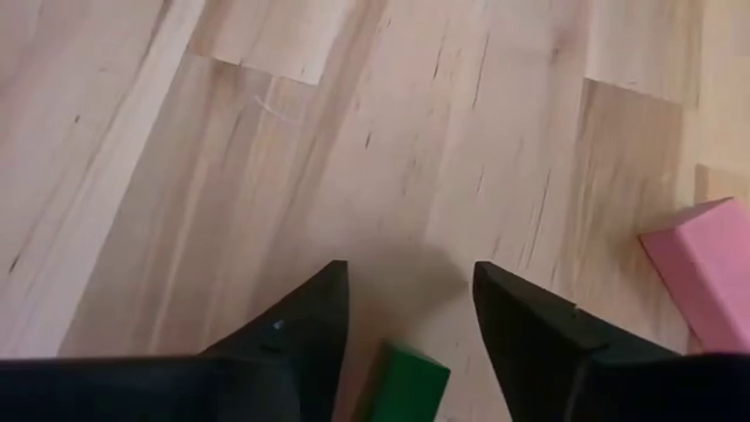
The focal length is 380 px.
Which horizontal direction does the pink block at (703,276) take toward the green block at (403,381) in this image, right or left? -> left
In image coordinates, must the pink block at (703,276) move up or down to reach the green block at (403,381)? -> down
